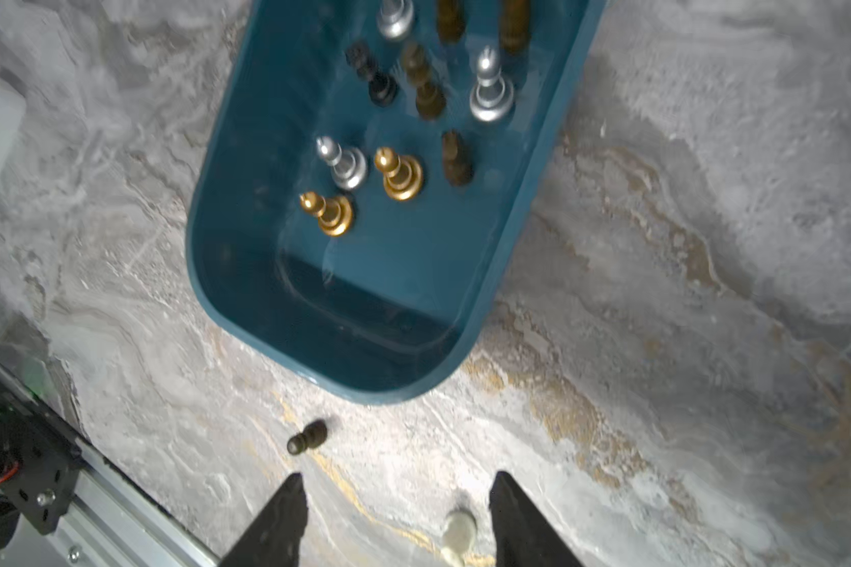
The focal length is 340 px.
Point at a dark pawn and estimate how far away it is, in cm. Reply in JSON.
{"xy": [383, 87], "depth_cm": 21.1}
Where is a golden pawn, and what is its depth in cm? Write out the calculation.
Position in the image: (400, 170)
Endpoints: (392, 149), (411, 198)
Apparent size = √((411 − 392)² + (198 − 149)²) = 53 px
Physical size ≈ 3.1 cm
Distance from the camera = focal length × physical size / apparent size = 340 × 3.1 / 53 = 19.9 cm
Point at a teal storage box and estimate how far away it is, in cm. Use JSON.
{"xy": [363, 308], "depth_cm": 21.8}
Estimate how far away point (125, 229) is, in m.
0.293
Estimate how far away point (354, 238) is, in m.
0.223
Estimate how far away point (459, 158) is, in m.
0.174
